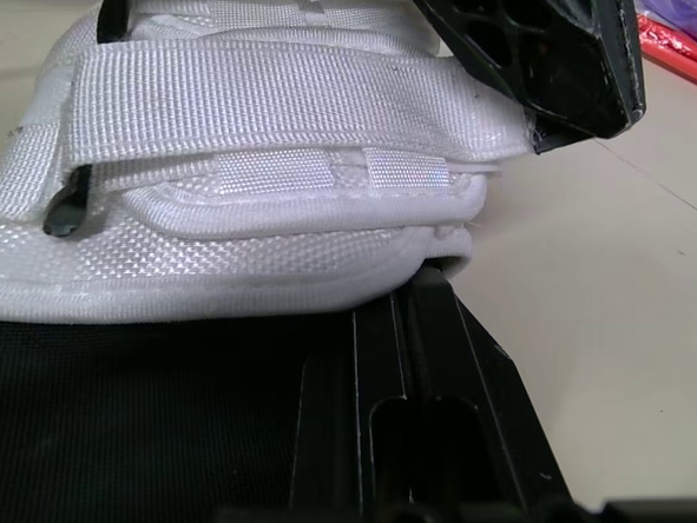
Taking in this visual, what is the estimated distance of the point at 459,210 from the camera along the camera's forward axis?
8.4 cm

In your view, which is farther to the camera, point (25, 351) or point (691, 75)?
point (691, 75)

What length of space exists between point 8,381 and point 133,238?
0.032m

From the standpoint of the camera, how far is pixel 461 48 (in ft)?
0.282

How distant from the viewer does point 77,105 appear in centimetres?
6.7

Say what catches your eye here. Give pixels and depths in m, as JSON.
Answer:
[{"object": "strap", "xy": [270, 150], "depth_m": 0.071}]

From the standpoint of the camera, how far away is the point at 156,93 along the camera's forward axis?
6.9 cm

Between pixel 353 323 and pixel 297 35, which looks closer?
pixel 353 323

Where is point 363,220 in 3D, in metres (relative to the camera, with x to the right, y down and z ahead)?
(0.002, -0.006, 0.072)

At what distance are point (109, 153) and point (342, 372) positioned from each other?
45 millimetres

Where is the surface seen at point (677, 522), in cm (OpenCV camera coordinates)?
(3.0, 2.4, 4.2)

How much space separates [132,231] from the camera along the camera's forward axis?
7.1 cm

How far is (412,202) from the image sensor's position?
2.97 inches

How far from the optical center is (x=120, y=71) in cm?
7.0

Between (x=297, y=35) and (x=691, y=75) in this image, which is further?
(x=691, y=75)

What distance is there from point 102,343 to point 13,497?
0.025 meters

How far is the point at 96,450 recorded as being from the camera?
2.89 inches
